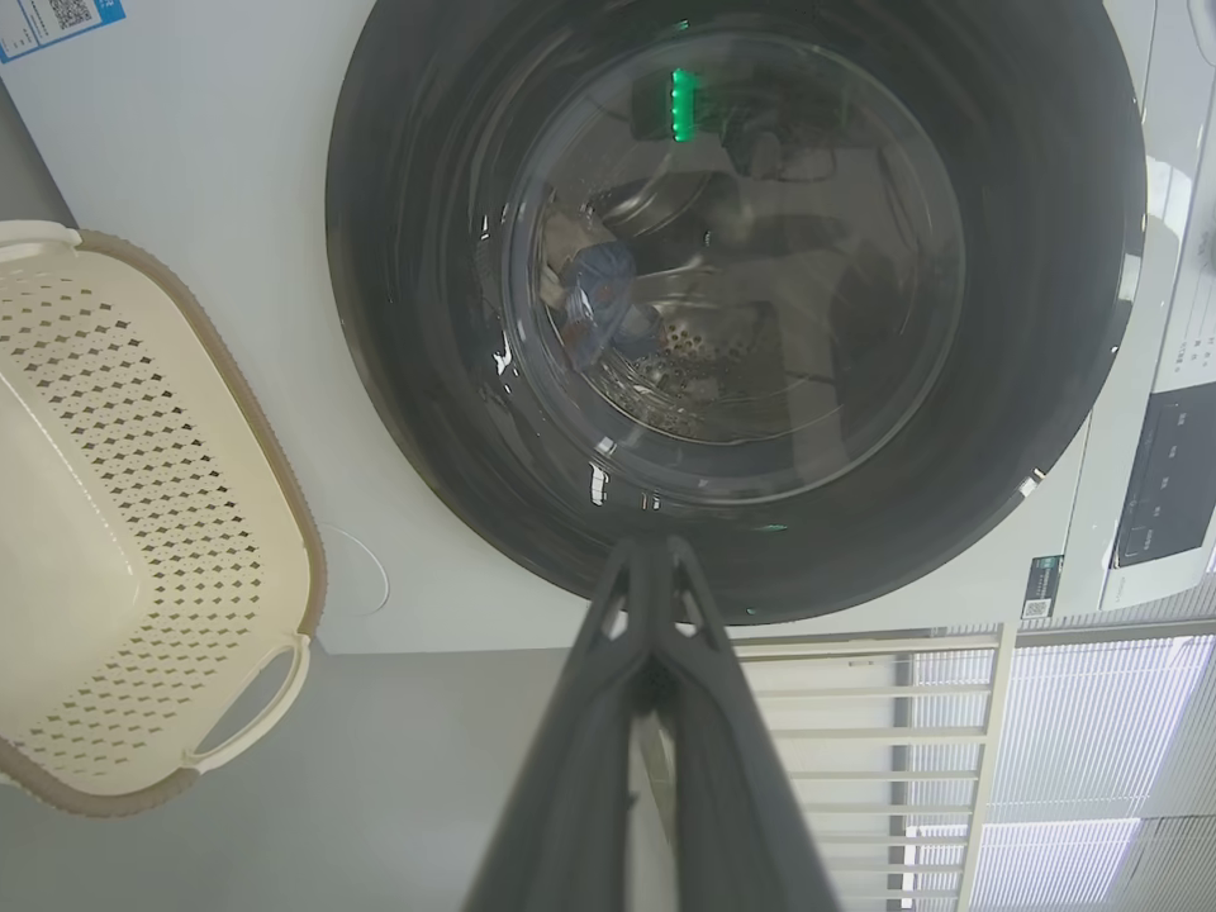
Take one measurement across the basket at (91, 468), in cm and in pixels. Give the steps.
True size: about 29.9 cm
Endpoints: (91, 232), (91, 815)
Size in pixels = 815 - 232 = 583 px
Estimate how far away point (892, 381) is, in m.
0.407
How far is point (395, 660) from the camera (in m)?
0.747
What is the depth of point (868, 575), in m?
0.431
